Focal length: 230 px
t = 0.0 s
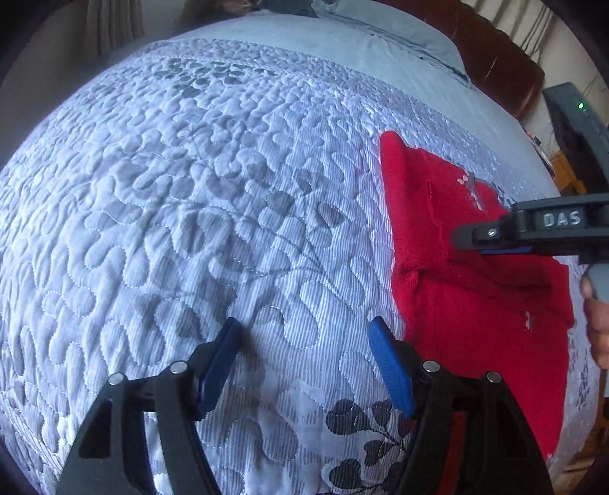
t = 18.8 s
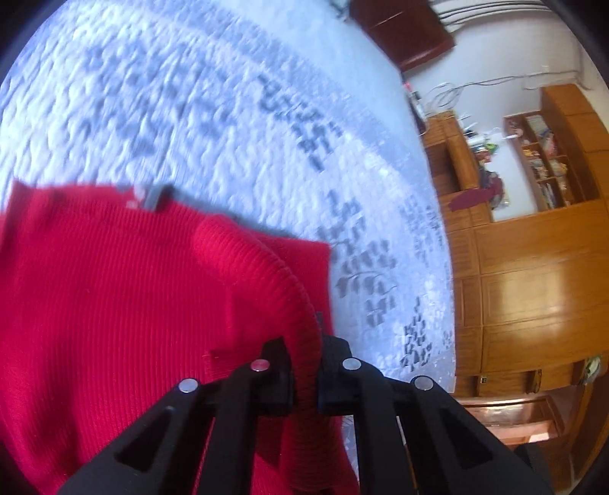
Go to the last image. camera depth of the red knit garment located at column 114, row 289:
11.1 centimetres.
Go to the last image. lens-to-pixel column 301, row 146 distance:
30.6 centimetres.
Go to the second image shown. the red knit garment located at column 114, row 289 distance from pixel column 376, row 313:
32.9 centimetres.
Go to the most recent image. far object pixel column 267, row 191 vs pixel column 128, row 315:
Pixel column 267, row 191.
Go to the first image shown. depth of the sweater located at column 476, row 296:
16.8 centimetres.
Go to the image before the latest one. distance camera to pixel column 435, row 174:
23.3 centimetres.
